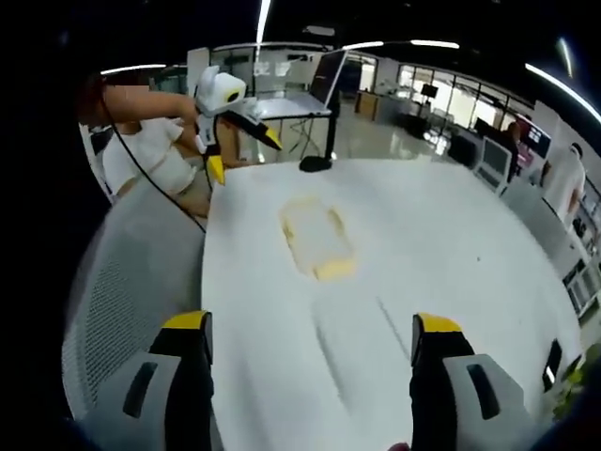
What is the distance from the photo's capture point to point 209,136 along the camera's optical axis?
0.905 feet

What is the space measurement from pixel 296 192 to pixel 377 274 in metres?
0.279

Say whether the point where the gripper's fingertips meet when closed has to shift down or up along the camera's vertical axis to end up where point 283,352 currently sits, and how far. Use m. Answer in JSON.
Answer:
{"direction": "down", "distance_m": 0.109}

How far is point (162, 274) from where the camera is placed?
243 mm

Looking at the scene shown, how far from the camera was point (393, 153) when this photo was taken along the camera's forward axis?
2.902 meters

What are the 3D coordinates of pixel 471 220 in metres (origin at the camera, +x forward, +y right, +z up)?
(0.465, 0.505, 0.026)

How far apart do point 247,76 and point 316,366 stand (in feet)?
20.738

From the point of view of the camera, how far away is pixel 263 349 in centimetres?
22.8

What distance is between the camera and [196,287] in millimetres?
304

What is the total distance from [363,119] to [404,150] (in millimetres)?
1918

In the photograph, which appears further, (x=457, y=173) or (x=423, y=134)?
(x=423, y=134)

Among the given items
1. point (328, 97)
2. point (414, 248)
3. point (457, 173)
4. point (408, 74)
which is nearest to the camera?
point (414, 248)

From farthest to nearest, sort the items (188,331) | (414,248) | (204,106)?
(414,248), (204,106), (188,331)

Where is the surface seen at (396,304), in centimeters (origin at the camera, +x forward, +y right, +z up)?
(28.2, 14.2, -12.3)

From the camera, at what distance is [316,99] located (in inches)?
25.62

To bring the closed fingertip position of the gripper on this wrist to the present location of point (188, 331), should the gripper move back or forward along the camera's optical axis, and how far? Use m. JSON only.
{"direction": "back", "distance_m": 0.052}

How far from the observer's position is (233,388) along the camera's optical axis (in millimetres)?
181

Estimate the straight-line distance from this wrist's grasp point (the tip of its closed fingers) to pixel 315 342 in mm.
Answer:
150

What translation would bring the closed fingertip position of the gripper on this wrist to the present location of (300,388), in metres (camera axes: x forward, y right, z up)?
(0.064, -0.021, -0.146)

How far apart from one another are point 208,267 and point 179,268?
54 mm

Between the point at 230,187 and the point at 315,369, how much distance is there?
0.460 m

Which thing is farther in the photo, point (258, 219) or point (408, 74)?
point (408, 74)

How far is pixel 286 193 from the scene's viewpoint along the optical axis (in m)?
0.481

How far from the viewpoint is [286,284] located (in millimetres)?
304

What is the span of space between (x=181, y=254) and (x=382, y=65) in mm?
6444

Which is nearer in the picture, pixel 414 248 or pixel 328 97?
pixel 414 248

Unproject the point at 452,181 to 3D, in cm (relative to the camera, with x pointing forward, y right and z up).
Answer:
(64.1, 58.2, 19.1)
